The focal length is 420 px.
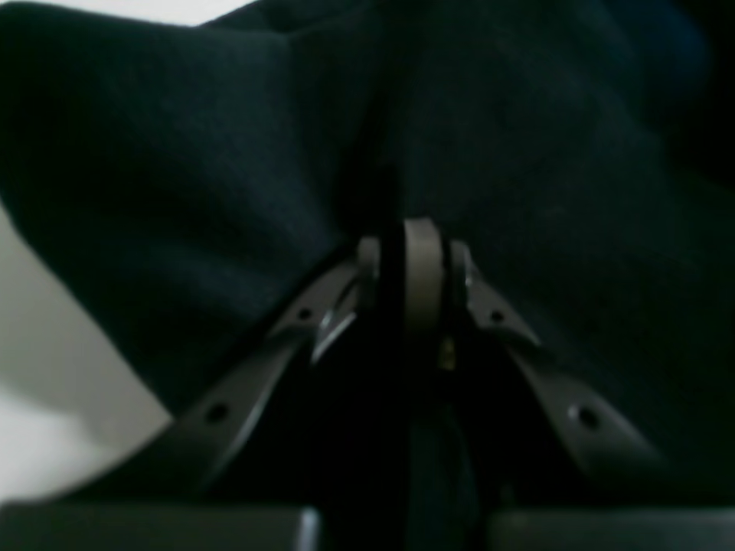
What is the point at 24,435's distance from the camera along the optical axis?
0.12 m

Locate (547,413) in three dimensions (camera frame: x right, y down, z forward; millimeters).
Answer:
(27, 20, 59)

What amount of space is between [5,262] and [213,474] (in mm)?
112

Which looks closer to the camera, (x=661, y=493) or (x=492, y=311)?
(x=661, y=493)

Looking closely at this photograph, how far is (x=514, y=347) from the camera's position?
74mm

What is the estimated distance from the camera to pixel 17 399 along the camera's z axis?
0.12m

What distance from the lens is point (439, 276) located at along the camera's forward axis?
0.322 feet

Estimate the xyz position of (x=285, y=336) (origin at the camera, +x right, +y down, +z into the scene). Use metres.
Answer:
(-0.015, 0.012, 0.080)

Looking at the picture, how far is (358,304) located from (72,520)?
0.192 ft

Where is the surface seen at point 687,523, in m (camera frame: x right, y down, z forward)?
(0.032, 0.024, 0.038)

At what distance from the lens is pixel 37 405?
0.12 metres

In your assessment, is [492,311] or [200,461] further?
[492,311]

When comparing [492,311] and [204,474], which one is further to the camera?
[492,311]

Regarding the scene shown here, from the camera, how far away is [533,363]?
6.9 centimetres

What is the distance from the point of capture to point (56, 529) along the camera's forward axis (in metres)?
0.04

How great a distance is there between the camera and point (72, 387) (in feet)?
0.39

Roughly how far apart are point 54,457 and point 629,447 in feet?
0.45

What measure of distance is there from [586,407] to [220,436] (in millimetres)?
53

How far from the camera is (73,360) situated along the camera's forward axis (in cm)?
12.1
